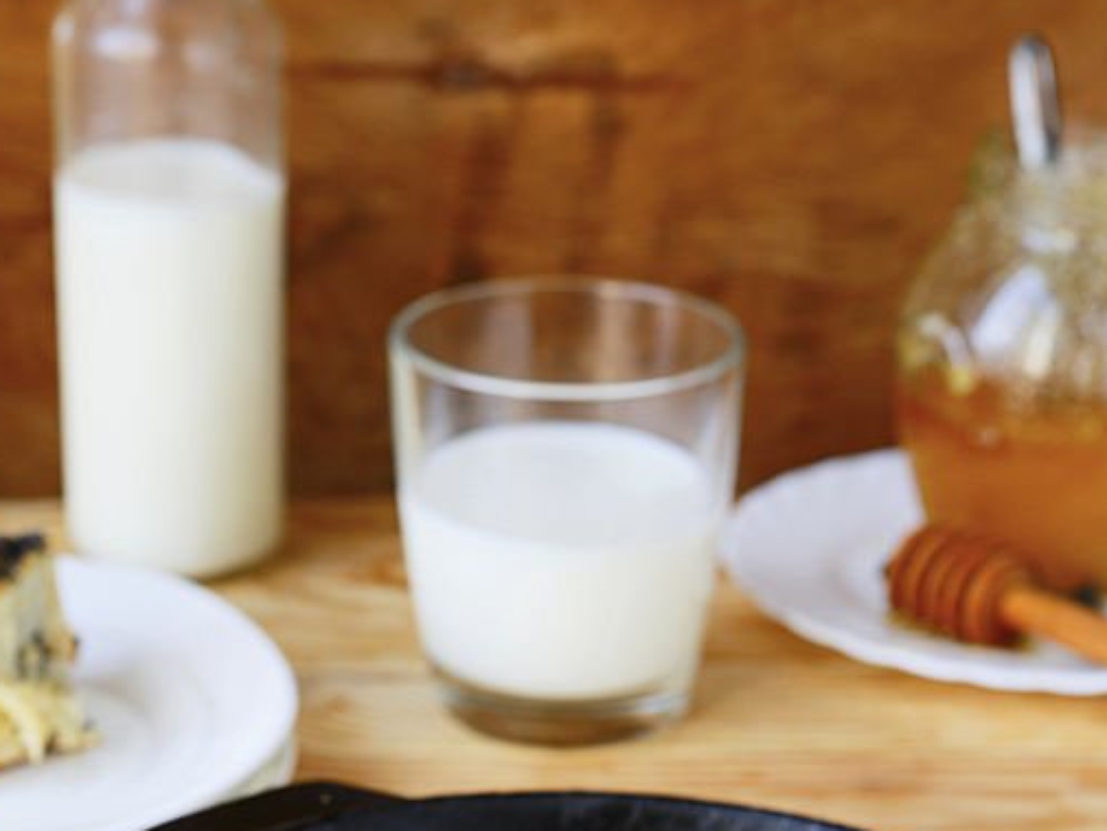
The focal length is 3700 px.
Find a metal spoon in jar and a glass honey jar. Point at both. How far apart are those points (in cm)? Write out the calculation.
Metal spoon in jar: at (1033, 104), depth ~ 101.8 cm
Glass honey jar: at (1077, 354), depth ~ 101.4 cm
Gap in the image plane ~ 7.1 cm
Depth gap = 101.8 - 101.4 = 0.4 cm
Straight-line distance = sqrt(gap in the image plane**2 + depth gap**2) = sqrt(7.1**2 + 0.4**2) = 7.1 cm
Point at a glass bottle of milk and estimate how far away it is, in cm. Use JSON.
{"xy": [167, 224], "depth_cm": 101.2}
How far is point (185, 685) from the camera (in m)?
0.956
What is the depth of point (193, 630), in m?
0.977
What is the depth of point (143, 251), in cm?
101.5
